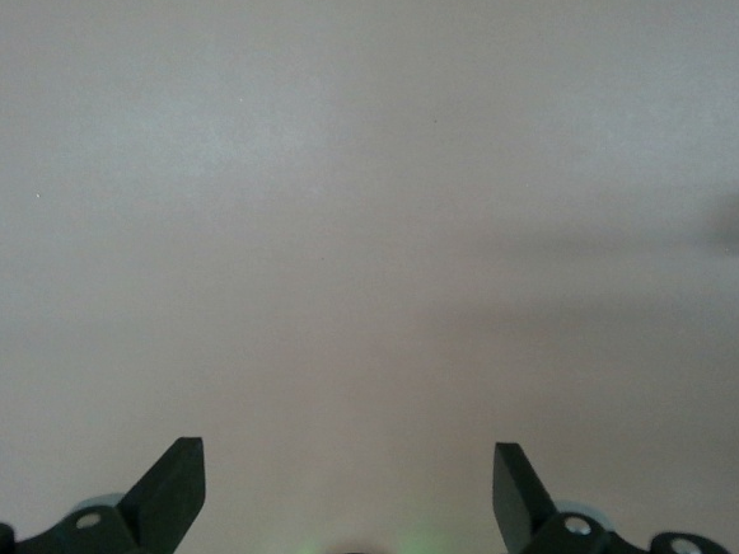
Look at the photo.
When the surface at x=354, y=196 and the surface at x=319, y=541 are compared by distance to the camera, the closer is the surface at x=354, y=196.
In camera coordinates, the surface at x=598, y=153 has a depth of 59.5 cm.
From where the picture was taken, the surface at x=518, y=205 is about 61.0 cm away.
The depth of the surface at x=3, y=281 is 65.2 cm.
